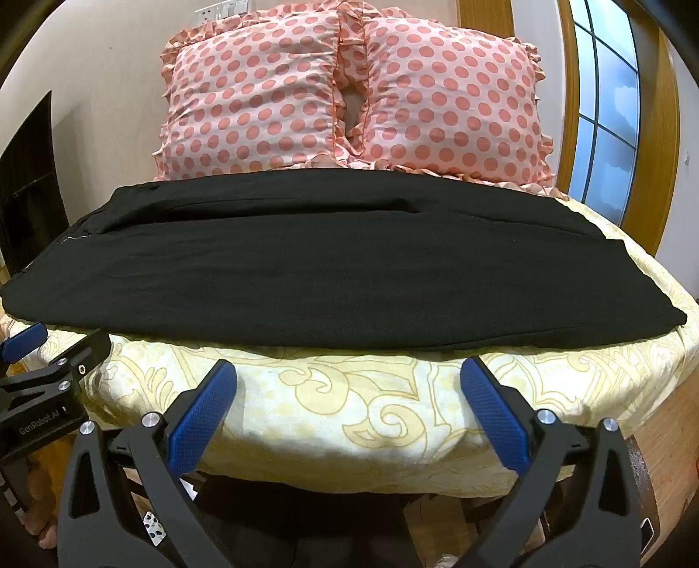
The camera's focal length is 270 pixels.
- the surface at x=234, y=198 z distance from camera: 29 centimetres
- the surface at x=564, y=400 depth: 10 centimetres
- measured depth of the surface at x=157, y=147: 55 centimetres
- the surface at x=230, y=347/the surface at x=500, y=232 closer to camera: the surface at x=230, y=347
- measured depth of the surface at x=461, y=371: 11 centimetres
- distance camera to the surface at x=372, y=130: 46 centimetres
